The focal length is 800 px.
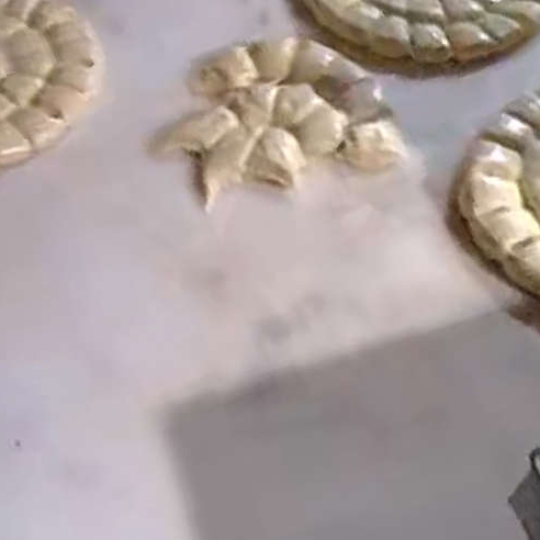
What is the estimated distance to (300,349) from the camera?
2.199 feet

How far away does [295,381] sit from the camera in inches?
25.67

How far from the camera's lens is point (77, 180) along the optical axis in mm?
771

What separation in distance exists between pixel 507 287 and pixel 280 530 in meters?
0.273

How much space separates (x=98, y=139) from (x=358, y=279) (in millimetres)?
296

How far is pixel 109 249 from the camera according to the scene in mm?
736

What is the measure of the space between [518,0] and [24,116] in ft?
1.806

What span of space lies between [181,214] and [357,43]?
314 mm

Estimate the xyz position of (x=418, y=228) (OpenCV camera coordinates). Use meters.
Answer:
(0.132, -0.037, 0.722)

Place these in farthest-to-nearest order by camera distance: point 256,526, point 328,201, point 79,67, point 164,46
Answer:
point 164,46 > point 79,67 > point 328,201 > point 256,526

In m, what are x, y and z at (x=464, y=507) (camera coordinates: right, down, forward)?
(0.143, 0.175, 0.609)

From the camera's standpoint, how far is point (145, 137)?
0.778 meters

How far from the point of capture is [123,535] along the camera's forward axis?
59.7 cm

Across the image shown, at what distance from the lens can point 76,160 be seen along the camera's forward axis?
0.777m

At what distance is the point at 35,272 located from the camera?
29.23 inches

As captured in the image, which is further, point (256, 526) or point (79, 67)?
point (79, 67)

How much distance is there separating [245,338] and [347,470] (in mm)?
134

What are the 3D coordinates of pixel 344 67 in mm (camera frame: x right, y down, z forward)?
(78, -213, 838)

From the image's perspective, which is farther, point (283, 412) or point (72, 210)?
point (72, 210)

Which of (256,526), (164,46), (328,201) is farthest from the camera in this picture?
(164,46)

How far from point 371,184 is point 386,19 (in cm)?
24.1

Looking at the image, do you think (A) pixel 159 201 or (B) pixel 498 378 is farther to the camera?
(A) pixel 159 201

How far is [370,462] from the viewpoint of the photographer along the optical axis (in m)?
0.629
